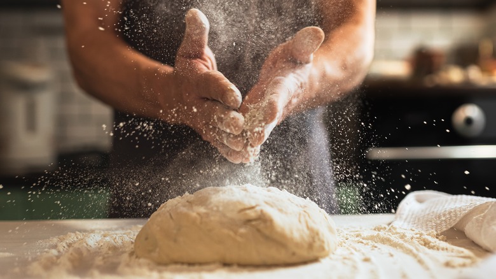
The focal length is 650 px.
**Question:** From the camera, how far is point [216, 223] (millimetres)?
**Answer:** Roughly 497 millimetres from the viewpoint.

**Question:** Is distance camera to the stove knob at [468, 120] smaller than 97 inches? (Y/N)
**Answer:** Y

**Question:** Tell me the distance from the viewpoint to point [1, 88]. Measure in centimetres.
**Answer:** Approximately 105.8 centimetres.

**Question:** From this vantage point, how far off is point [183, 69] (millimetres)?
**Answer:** The camera is 616 millimetres from point [183, 69].

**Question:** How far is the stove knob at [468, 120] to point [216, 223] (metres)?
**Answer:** 0.643 metres

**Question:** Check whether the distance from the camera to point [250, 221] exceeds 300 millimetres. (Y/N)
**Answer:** Y

